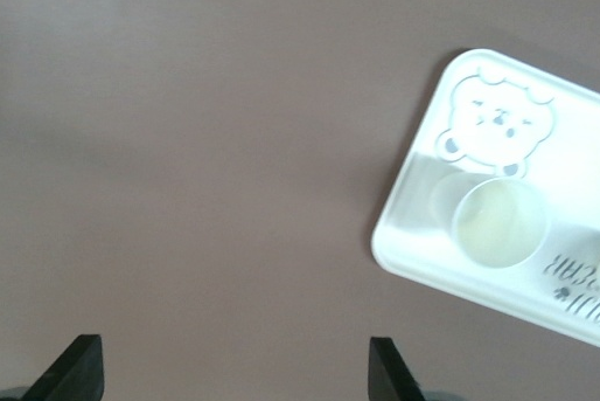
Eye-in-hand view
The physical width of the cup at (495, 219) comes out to 10 centimetres.
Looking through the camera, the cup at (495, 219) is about 43 centimetres away.
